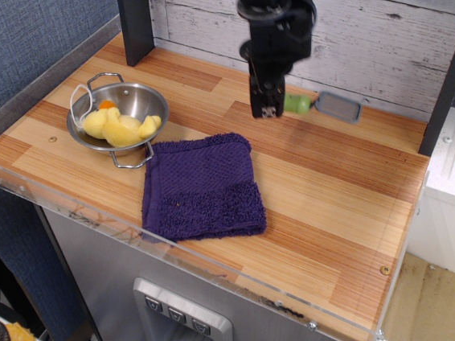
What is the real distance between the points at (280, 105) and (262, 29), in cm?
7.7
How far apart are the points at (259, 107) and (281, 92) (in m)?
0.033
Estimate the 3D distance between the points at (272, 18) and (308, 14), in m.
0.027
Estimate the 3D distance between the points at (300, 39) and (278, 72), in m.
0.030
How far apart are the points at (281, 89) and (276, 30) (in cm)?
5.1
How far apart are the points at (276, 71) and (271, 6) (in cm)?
5.1
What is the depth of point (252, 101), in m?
0.407
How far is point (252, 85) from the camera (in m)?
0.392
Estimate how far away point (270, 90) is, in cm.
36.6
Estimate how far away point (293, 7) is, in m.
0.354
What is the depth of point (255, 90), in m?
0.394
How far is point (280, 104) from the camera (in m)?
0.410
